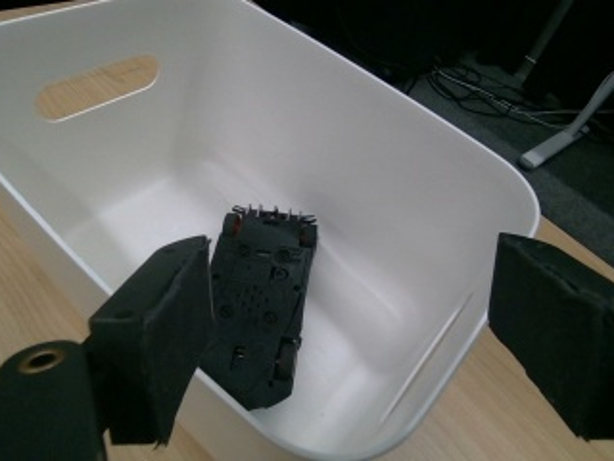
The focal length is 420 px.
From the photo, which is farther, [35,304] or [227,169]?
[227,169]

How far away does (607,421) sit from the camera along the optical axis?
68 mm

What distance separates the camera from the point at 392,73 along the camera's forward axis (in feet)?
5.989

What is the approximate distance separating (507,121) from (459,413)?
187.9 cm

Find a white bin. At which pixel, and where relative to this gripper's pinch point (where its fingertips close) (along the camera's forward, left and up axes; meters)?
[409, 145], offset (0.128, -0.048, 0.056)

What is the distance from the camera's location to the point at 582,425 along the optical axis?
69 millimetres

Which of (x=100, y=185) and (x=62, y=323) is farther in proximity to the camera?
(x=100, y=185)

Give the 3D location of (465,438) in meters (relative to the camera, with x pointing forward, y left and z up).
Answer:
(0.266, -0.102, -0.135)

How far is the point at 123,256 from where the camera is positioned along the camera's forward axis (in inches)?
12.04

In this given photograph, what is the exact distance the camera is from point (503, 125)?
1.833 m

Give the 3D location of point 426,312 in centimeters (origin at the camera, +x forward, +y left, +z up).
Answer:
(28.3, -8.2, -5.6)

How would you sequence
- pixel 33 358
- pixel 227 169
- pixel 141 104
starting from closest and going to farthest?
1. pixel 33 358
2. pixel 141 104
3. pixel 227 169

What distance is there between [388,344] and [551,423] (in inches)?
4.87

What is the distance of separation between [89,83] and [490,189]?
1.295ft

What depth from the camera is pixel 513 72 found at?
2152 millimetres

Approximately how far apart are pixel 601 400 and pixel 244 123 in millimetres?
300

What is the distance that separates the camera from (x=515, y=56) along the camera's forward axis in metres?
2.106

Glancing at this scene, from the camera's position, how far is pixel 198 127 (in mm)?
343
